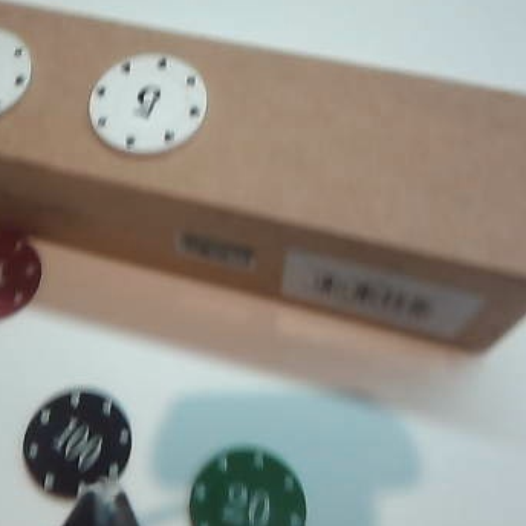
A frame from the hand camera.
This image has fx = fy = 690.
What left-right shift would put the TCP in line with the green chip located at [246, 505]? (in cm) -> 3.3 cm to the right
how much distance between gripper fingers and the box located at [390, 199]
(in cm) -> approx. 13.8 cm
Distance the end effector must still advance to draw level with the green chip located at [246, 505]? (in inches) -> approx. 3.5 in
